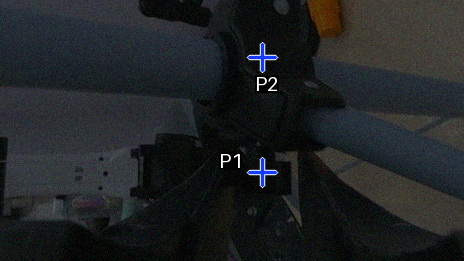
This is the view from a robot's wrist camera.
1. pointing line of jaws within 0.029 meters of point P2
no
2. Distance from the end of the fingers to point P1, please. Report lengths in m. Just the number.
0.030
